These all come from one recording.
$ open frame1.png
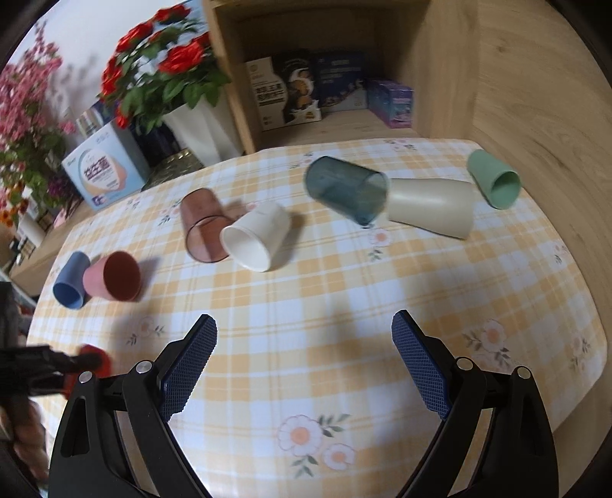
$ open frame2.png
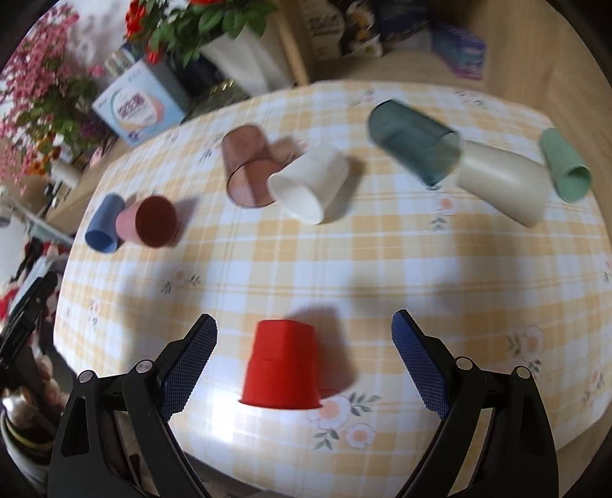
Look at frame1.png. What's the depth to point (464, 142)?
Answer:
42.3 cm
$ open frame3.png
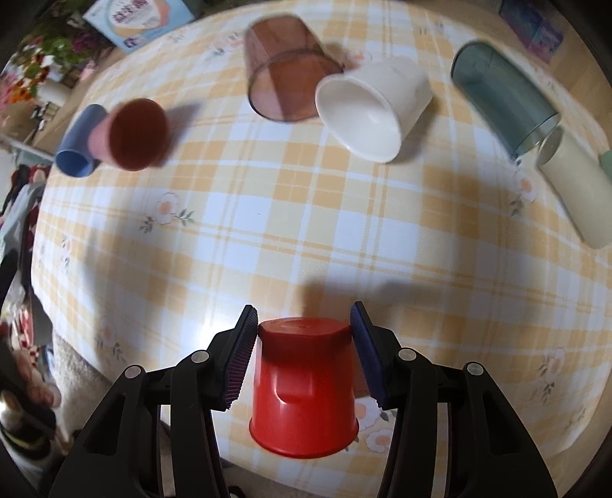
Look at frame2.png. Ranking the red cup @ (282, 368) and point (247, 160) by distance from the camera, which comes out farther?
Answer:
point (247, 160)
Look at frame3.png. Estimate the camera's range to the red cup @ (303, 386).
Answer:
9.0 cm
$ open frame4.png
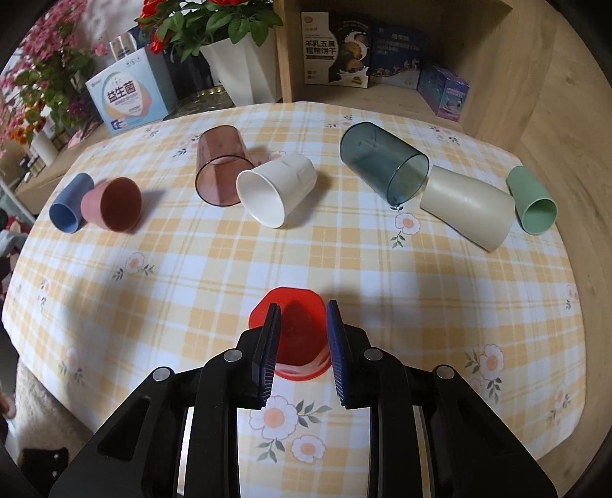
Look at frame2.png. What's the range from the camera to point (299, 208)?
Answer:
25.1 cm
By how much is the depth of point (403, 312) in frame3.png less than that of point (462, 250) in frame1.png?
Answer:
10.3 cm
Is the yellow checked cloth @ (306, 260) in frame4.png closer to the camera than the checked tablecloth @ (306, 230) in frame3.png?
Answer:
nope
